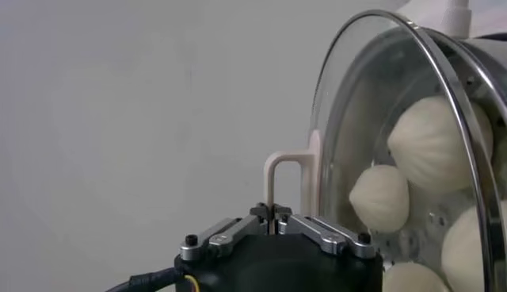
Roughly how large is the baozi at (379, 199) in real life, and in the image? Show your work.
True size ≈ 7.1 cm
Endpoints: (379, 165), (379, 230)
Size in the image = 230 - 165 = 65 px
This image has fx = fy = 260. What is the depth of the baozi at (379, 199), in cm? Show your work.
Depth = focal length × true size / size in the image = 260 × 7.1 / 65 = 28.4 cm
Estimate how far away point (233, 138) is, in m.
0.560
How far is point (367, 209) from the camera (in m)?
0.282
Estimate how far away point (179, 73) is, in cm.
54.7
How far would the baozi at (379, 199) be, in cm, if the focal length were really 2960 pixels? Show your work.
Depth = focal length × true size / size in the image = 2960 × 7.1 / 65 = 323.3 cm
